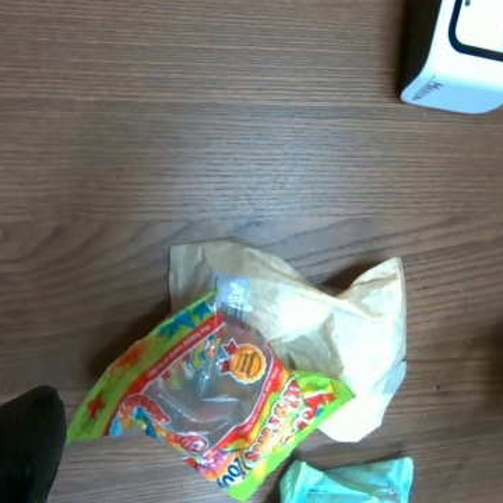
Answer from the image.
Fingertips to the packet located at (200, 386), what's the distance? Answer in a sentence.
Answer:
Measured at the fingertips, my distance to the packet located at (200, 386) is 211 millimeters.
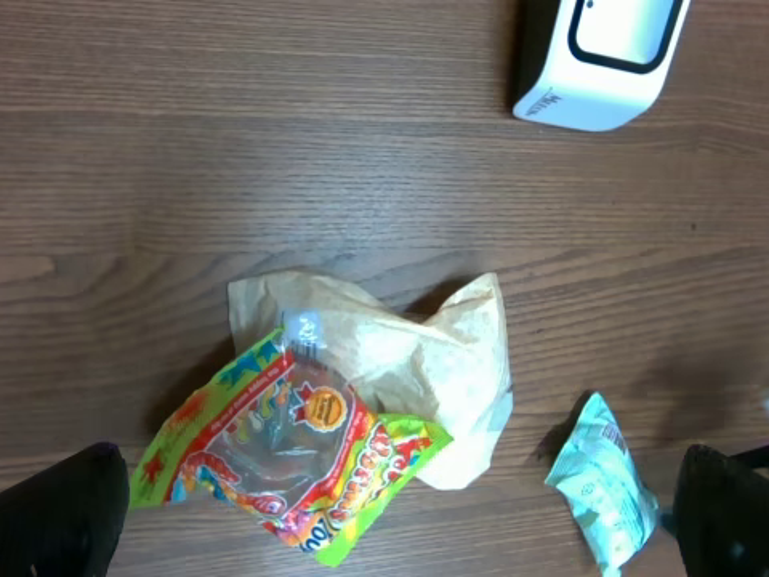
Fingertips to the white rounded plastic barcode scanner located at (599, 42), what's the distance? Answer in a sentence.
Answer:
Measured at the fingertips, my distance to the white rounded plastic barcode scanner located at (599, 42) is 329 millimeters.
